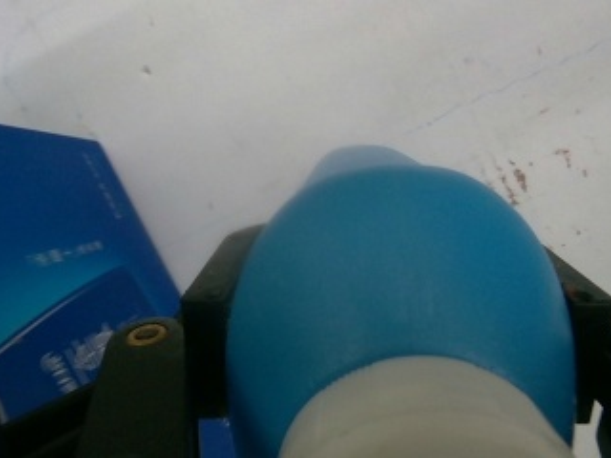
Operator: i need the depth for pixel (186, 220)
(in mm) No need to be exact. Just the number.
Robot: 302
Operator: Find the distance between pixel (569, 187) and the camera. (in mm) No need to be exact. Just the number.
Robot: 297
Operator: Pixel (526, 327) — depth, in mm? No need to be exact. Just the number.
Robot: 64
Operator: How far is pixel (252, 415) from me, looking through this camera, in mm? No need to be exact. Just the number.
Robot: 66
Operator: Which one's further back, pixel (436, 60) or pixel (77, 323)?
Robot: pixel (436, 60)
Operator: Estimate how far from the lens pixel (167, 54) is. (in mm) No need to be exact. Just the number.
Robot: 291
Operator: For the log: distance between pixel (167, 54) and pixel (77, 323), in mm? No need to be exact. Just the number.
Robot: 187
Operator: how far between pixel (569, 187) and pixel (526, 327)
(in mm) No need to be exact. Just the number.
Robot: 288
